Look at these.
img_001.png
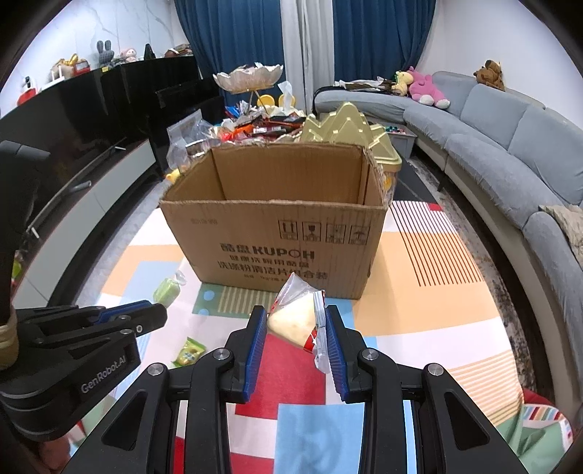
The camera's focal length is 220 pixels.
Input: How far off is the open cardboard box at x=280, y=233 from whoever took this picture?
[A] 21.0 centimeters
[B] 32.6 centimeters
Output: [A] 21.0 centimeters
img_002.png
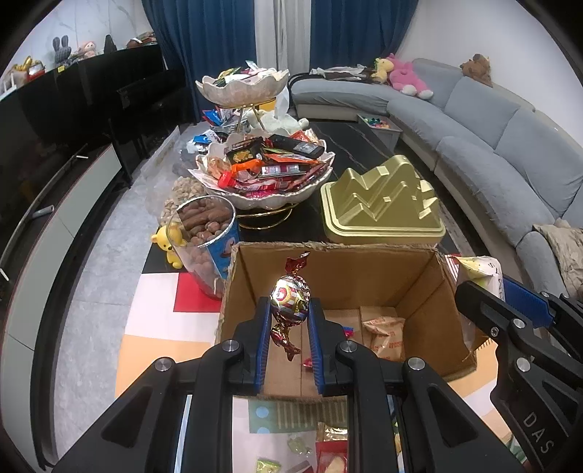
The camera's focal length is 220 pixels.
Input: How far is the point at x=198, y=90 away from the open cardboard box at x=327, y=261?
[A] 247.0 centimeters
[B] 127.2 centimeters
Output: [A] 247.0 centimeters
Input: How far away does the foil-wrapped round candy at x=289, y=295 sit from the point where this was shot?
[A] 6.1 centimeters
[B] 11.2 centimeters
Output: [B] 11.2 centimeters
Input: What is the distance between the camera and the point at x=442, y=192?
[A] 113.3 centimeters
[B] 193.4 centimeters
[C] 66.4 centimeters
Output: [A] 113.3 centimeters
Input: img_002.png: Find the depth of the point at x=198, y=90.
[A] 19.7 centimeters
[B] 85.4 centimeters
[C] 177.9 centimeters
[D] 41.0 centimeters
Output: [C] 177.9 centimeters
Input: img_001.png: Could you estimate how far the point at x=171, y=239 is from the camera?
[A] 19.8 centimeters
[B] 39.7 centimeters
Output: [B] 39.7 centimeters
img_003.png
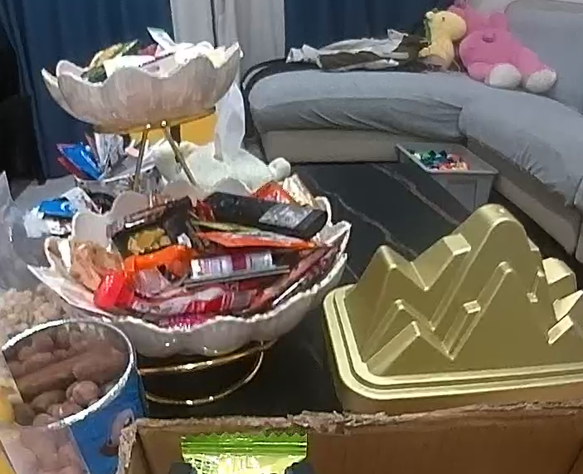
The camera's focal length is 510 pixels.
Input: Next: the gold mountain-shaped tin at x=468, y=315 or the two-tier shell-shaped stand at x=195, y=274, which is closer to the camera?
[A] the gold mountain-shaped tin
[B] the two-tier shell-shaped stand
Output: [A] the gold mountain-shaped tin
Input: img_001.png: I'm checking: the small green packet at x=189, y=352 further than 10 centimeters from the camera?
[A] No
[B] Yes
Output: [B] Yes
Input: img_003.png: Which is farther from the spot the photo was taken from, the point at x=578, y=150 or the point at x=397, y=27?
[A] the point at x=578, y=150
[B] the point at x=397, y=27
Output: [B] the point at x=397, y=27
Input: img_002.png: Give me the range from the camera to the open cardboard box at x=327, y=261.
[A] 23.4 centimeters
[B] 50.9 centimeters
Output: [A] 23.4 centimeters
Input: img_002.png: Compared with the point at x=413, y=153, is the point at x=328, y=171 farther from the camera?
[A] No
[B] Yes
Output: [A] No
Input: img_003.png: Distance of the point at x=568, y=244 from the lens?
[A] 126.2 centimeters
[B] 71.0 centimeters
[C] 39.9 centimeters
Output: [A] 126.2 centimeters
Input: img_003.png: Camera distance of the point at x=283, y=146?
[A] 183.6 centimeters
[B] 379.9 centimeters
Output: [A] 183.6 centimeters
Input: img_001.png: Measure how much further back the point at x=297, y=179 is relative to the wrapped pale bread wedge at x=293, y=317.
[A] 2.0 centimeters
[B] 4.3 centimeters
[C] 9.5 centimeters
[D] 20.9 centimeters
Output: [D] 20.9 centimeters
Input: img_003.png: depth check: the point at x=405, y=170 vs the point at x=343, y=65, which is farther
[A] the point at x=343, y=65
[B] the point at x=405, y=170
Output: [A] the point at x=343, y=65
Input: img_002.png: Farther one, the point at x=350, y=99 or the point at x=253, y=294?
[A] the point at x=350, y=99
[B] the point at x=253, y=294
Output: [A] the point at x=350, y=99
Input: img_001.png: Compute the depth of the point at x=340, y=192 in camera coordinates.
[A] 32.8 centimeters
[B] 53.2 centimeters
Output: [A] 32.8 centimeters
